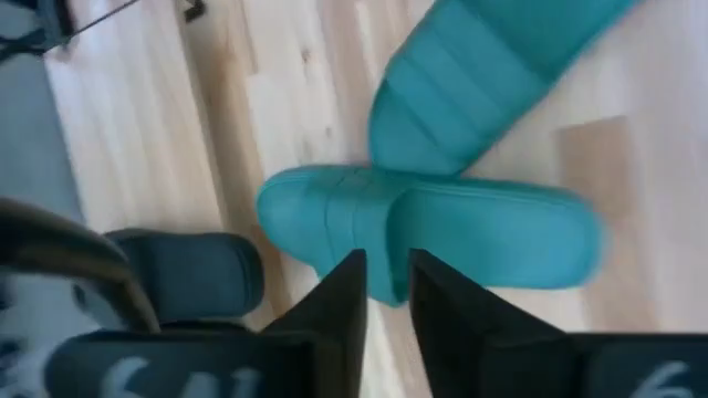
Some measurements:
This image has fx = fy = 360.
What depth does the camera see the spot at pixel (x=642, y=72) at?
Maybe 9.8 inches.
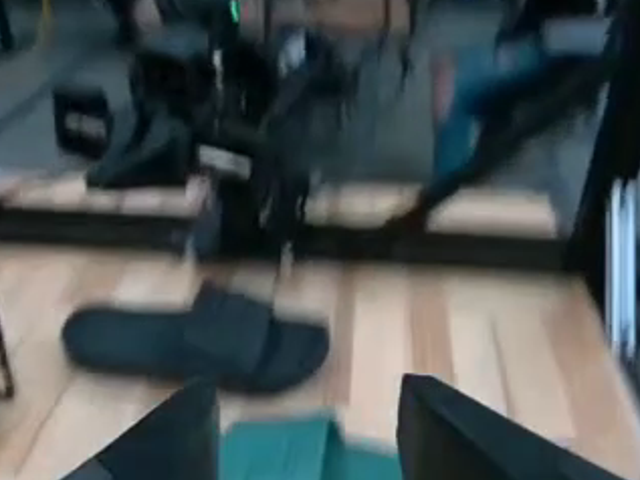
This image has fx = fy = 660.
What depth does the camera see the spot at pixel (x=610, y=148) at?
Maybe 25.6 inches.
